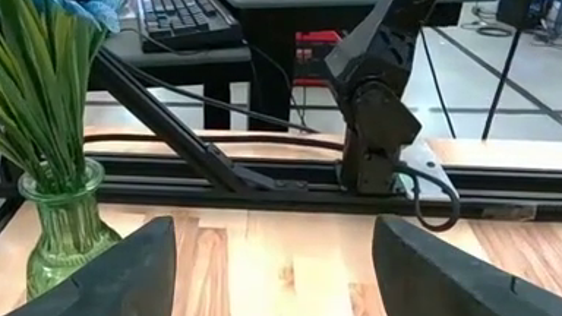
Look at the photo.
### Measure how far the green vase at [76, 236] is from the gripper's fingertips. (in cm)
21.4

